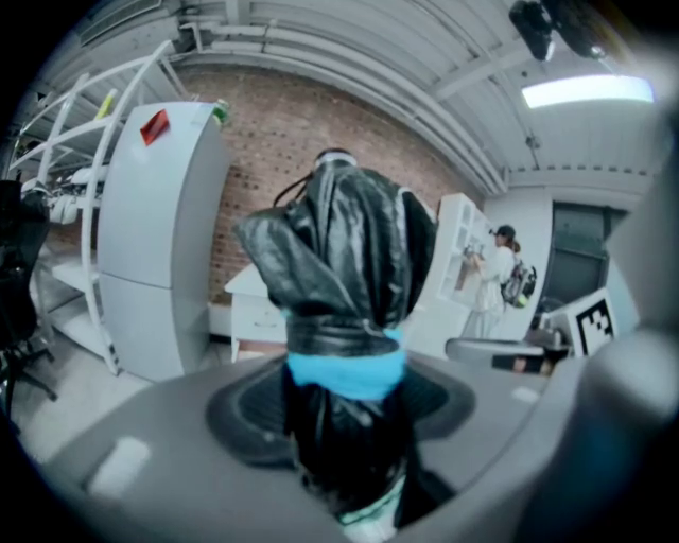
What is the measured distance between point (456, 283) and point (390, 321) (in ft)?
6.769

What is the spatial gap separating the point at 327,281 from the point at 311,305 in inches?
0.63

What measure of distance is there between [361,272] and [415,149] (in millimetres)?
2032

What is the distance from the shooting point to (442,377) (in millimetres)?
65

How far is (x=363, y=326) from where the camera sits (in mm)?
79

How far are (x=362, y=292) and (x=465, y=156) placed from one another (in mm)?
2451

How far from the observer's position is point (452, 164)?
1.613 metres

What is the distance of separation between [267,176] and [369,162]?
881 millimetres

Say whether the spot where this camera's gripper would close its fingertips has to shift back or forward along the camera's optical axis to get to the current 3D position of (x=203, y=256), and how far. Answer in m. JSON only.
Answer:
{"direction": "forward", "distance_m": 0.718}

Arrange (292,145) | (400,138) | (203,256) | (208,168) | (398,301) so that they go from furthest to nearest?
(400,138), (292,145), (203,256), (208,168), (398,301)

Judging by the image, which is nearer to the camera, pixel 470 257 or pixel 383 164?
pixel 383 164

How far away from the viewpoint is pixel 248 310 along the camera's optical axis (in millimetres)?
680

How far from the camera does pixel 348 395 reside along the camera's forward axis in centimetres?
7.9

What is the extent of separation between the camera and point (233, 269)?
1090mm

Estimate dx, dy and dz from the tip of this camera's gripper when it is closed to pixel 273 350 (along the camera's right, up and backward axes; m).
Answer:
(-0.384, -0.384, -0.697)

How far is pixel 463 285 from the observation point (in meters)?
1.714

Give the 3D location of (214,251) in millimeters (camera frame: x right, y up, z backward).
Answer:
(-935, 157, -1010)

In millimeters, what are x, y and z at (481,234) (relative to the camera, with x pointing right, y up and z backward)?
(1809, 488, -1633)

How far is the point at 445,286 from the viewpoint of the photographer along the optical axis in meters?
1.536

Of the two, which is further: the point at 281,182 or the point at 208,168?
the point at 281,182

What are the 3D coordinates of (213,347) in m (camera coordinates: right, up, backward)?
(-1.033, -0.611, -1.035)

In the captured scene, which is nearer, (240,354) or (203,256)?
(240,354)

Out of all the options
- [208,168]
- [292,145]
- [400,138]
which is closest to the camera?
[208,168]

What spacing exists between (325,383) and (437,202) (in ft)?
7.053

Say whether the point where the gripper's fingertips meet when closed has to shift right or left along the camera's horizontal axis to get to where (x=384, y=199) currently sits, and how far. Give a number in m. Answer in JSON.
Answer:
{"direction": "right", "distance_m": 0.020}

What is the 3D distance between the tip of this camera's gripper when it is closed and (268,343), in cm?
82.7

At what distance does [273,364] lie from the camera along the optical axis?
83 millimetres
